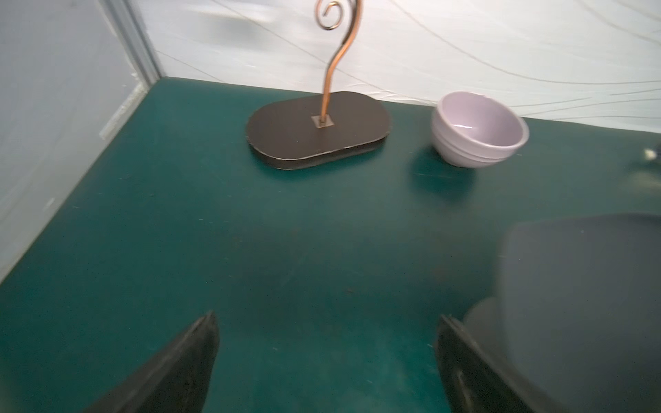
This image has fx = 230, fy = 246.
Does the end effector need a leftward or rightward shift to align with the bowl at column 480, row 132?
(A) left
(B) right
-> (B)
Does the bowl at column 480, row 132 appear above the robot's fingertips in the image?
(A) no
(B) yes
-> (B)
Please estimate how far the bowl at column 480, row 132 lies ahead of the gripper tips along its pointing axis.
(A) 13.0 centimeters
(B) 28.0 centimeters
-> (B)
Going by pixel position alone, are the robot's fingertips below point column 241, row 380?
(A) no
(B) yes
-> (A)
